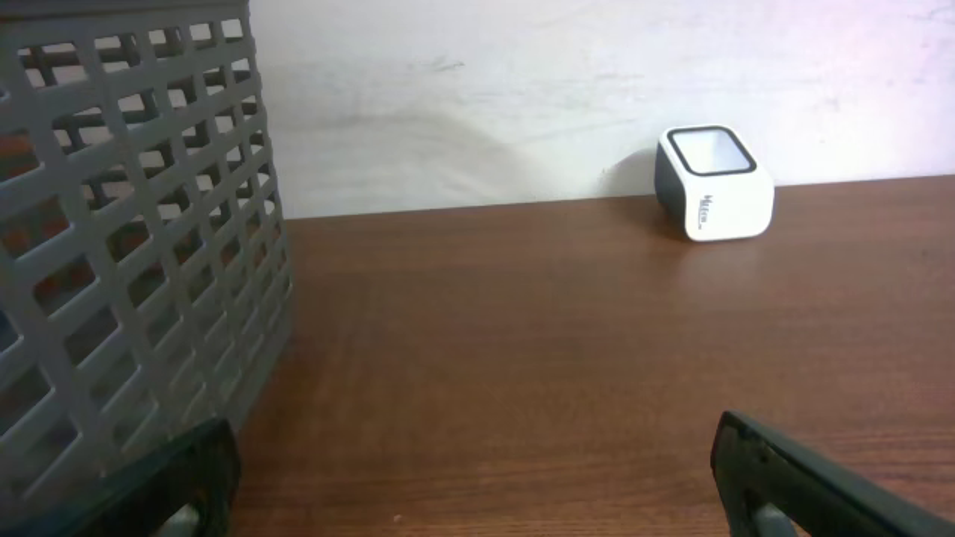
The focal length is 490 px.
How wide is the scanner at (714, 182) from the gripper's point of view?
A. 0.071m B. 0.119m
B. 0.119m
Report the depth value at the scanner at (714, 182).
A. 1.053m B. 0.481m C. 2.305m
B. 0.481m
